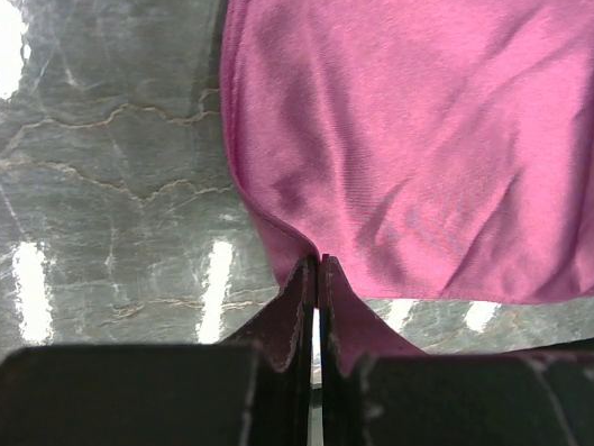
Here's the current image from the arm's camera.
The z-distance from the camera to pixel column 93, row 92 is 5 inches.
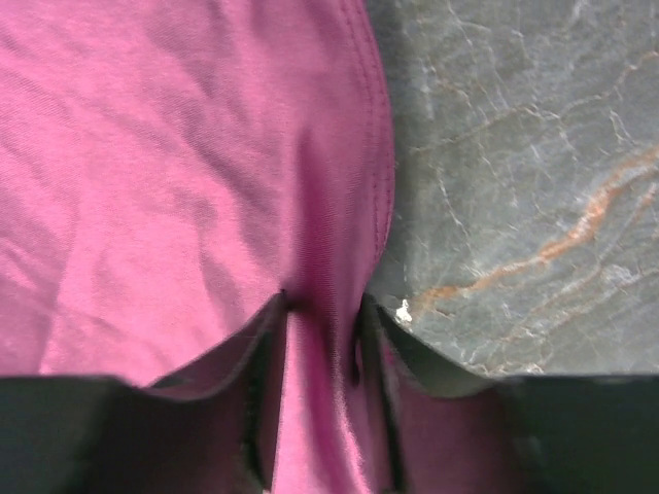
The z-distance from the camera to pixel column 431, row 65 is 5 inches.
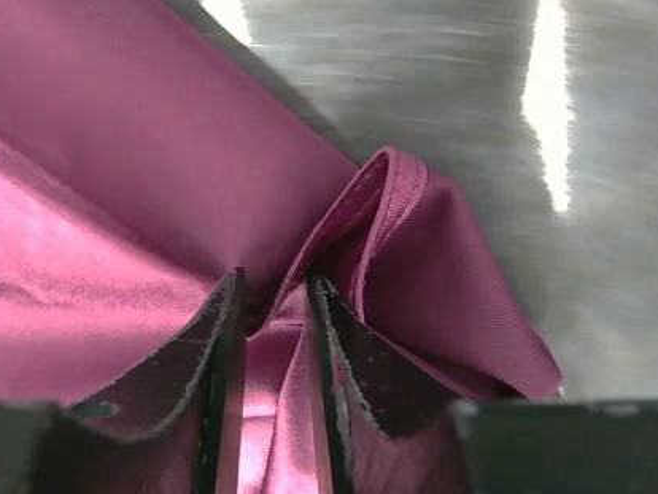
The z-distance from the camera to pixel column 310, row 453 is 7 inches.
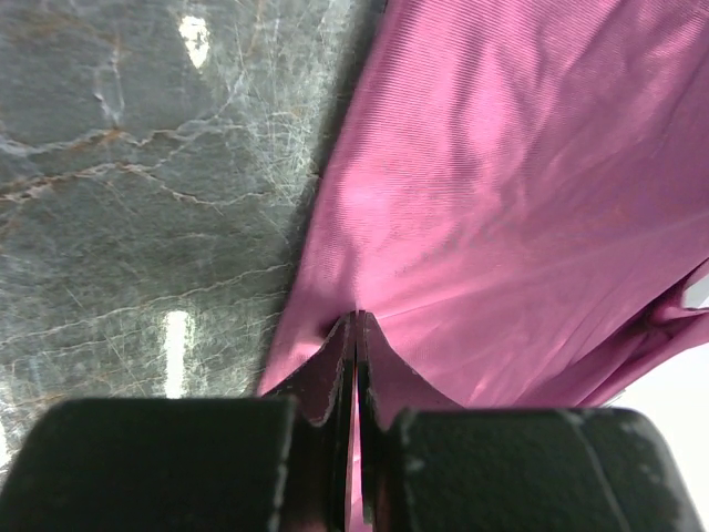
The z-distance from the camera to pixel column 36, row 233 is 3 inches.
